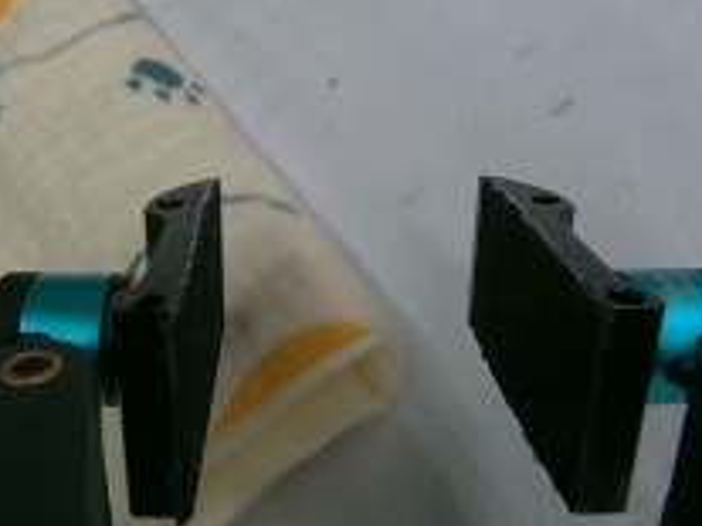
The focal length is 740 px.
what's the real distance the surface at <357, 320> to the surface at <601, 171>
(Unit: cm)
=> About 5.4 centimeters.
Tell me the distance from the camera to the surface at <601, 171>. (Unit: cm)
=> About 13.1 centimeters.
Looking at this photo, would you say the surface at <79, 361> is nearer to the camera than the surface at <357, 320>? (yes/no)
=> Yes.
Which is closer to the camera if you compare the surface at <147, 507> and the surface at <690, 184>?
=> The surface at <147, 507>.
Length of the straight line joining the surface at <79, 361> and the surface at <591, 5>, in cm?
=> About 12.3 centimeters.
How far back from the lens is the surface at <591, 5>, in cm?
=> About 14.6 centimeters.
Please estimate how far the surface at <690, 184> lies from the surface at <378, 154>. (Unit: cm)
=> About 5.3 centimeters.
